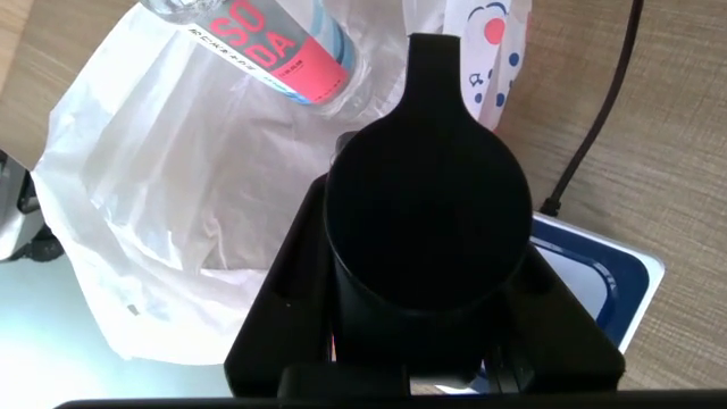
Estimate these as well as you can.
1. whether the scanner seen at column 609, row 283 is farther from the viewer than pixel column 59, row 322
No.
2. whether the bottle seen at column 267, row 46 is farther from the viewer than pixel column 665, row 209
No.
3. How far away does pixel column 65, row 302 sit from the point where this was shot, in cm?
117.4cm.
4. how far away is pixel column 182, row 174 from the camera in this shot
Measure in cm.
32.0cm.
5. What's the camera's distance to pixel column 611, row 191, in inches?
8.5in.
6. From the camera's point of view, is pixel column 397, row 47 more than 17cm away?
Yes.
